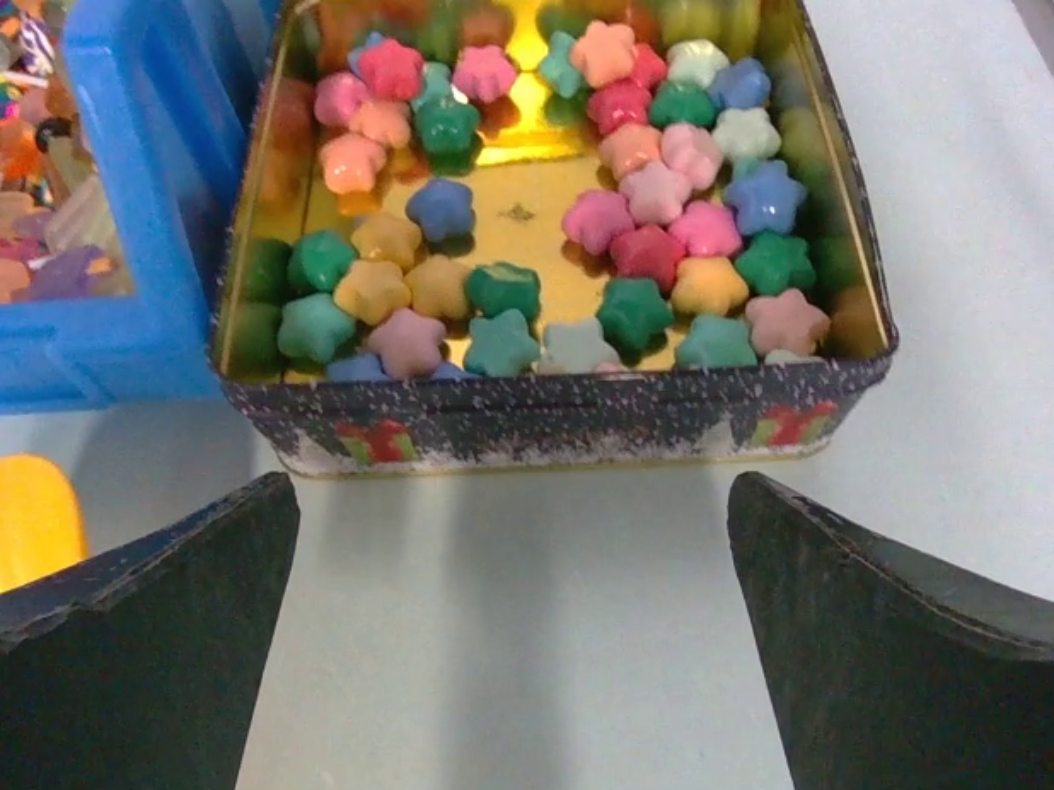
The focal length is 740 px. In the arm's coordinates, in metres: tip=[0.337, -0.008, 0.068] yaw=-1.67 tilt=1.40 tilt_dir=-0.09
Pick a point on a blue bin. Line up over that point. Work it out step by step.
Blue bin: pixel (55, 355)
Going straight down, the gripper lands at: (525, 580)
Offset right in the picture ≈ -0.117 m
Offset up in the picture ≈ 0.046 m
Picture right, in the arm's axes = (cos(yaw), sin(yaw)) = (cos(-1.67), sin(-1.67)) = (-0.099, -0.995)
Picture up, in the arm's axes = (-sin(yaw), cos(yaw)) = (0.995, -0.099)
Move = offset right · picture right + offset up · picture up = -0.117 · (-0.099, -0.995) + 0.046 · (0.995, -0.099) = (0.057, 0.112) m
Goal = tip + move = (0.337, -0.008) + (0.057, 0.112) = (0.394, 0.104) m
Length of the move = √(0.057² + 0.112²) = 0.126 m
Lined up to begin with (within 0.02 m)? 0.126 ≥ 0.02, so no
